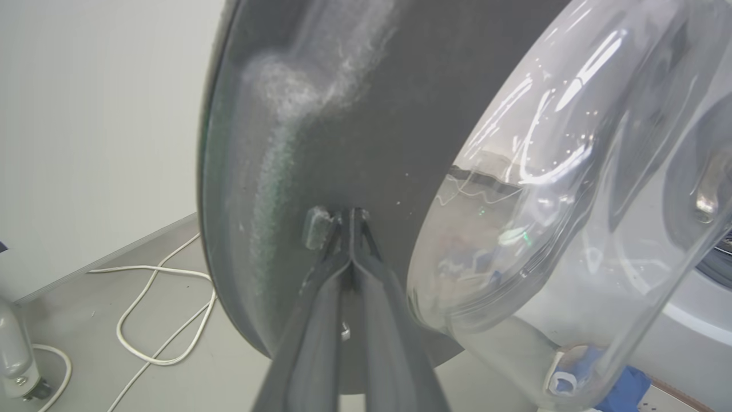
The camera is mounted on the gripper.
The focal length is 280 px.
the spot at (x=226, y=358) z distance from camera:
0.568 m
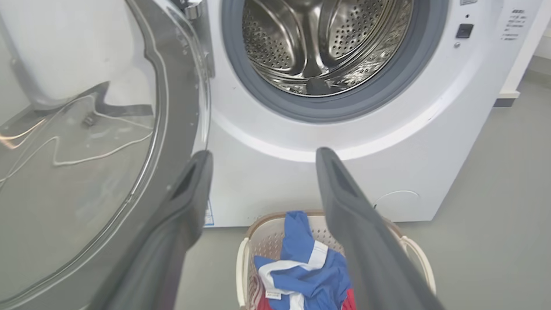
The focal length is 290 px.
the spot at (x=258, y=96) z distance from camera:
0.490 m
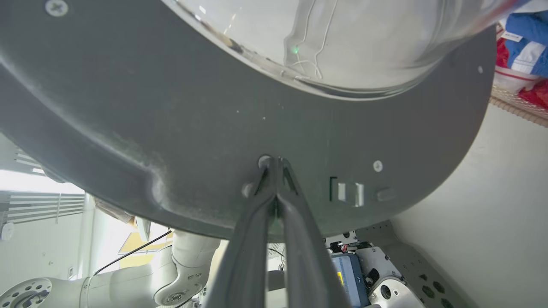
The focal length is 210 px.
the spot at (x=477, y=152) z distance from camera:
0.431 m
